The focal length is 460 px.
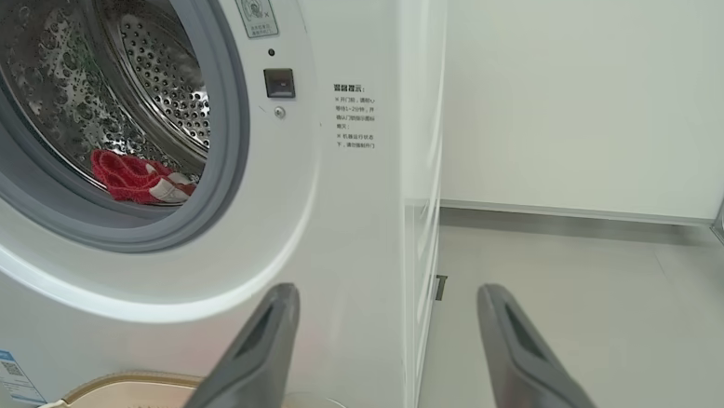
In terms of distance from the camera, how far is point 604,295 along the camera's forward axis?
0.80 meters

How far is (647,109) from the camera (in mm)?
833

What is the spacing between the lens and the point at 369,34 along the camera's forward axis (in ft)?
1.02

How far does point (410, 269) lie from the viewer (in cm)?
41.4

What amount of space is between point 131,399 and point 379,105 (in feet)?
1.41

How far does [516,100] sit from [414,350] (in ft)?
1.88

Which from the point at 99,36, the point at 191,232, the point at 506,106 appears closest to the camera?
the point at 191,232

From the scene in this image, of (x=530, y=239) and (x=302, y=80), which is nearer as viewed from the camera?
(x=302, y=80)

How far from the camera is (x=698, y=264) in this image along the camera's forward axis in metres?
0.87

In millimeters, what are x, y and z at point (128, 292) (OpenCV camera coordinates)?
(-242, 91, 462)

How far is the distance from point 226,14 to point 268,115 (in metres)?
0.07

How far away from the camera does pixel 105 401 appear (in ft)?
1.58

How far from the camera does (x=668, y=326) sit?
0.71 m

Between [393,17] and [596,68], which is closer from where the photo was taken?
[393,17]

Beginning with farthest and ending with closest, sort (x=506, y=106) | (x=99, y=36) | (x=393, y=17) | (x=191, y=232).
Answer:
1. (x=506, y=106)
2. (x=99, y=36)
3. (x=191, y=232)
4. (x=393, y=17)

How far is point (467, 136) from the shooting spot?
3.068ft

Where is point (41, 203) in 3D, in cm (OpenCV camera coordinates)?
(-31.3, 0.0, 44.8)

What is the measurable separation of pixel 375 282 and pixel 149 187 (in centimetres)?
26.4

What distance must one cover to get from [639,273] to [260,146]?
80.3cm

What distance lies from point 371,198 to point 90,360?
40.3 cm

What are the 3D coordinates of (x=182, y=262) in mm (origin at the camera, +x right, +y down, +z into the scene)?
(-173, 56, 436)

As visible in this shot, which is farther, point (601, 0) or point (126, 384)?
point (601, 0)

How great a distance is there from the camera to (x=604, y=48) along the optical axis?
0.81m
